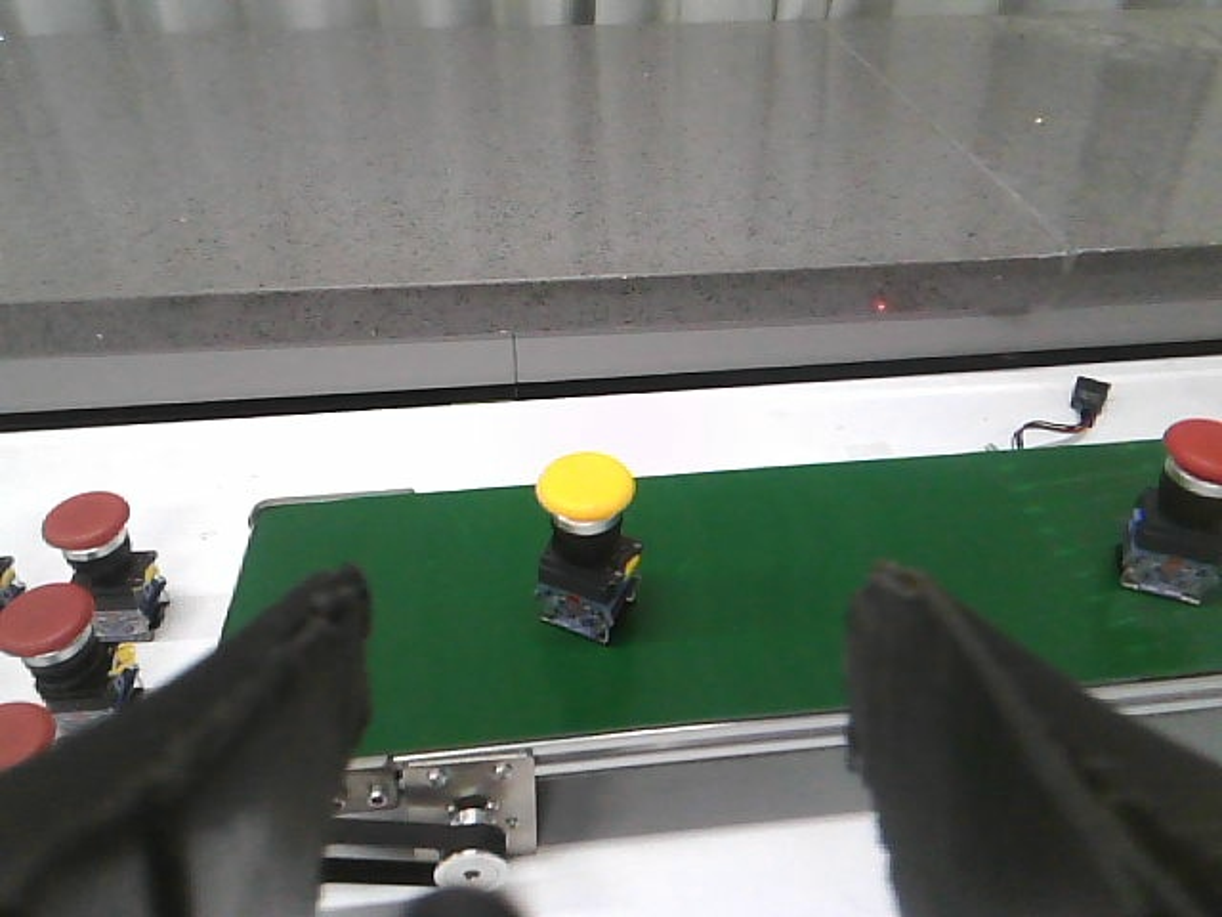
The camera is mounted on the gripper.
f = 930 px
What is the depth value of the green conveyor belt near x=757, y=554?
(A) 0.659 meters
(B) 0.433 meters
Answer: B
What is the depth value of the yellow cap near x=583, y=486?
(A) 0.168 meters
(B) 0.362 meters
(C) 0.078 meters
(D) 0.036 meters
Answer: B
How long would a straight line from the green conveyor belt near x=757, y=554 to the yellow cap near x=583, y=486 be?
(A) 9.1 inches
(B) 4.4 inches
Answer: B
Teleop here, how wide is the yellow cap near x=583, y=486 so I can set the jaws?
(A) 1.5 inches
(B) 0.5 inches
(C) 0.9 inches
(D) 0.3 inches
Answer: A
